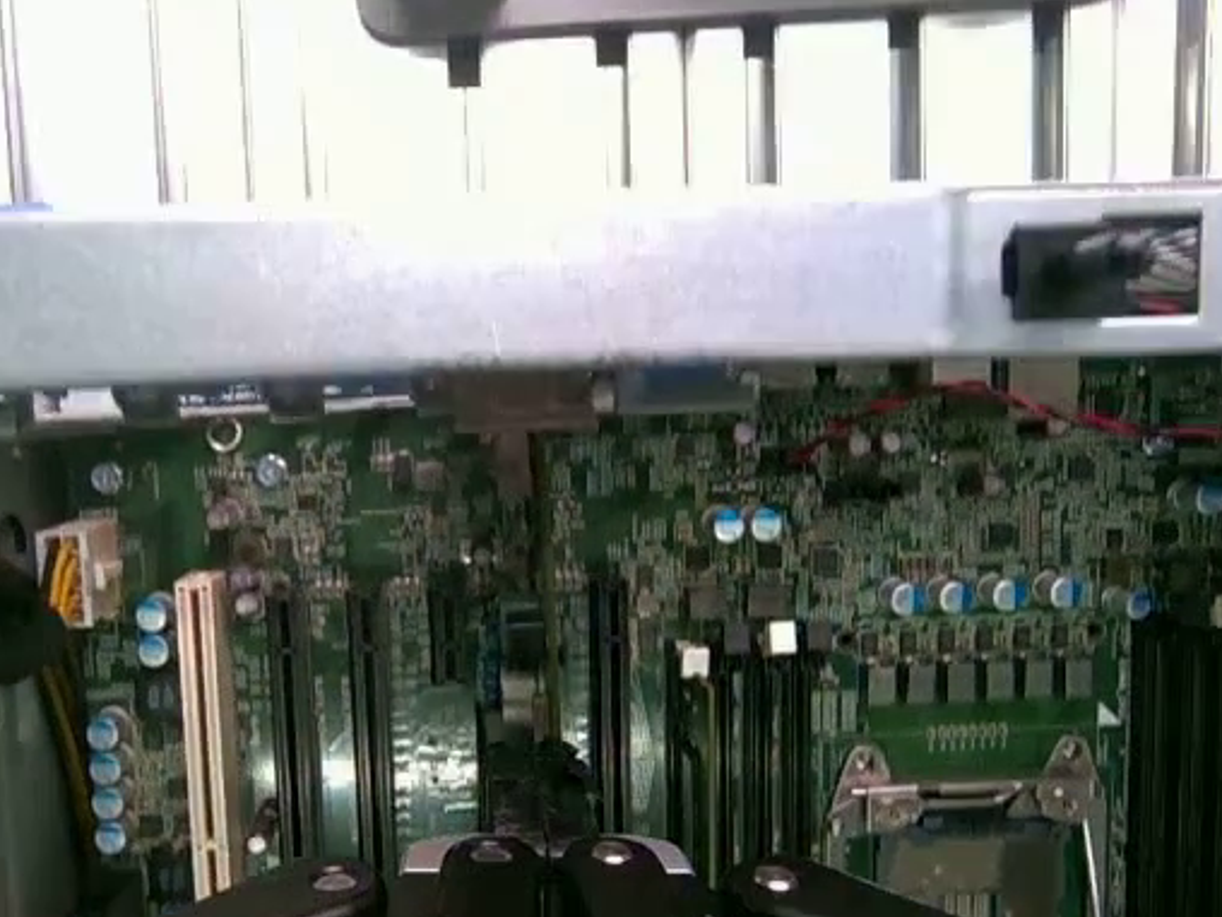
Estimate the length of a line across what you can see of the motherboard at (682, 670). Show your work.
Physical size ≈ 27.1 cm
Edges: (88, 680), (1127, 664)
Size in pixels = √((1127 − 88)² + (680 − 664)²) = 1039 px
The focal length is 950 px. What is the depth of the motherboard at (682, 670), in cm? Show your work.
Distance = focal length × physical size ÷ size in pixels = 950 × 27.1 ÷ 1039 = 24.8 cm
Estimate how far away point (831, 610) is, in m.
0.24
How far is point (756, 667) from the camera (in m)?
0.24
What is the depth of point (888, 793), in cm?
24.6
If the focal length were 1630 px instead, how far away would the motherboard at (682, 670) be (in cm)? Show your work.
Distance = focal length × physical size ÷ size in pixels = 1630 × 27.1 ÷ 1039 = 42.5 cm
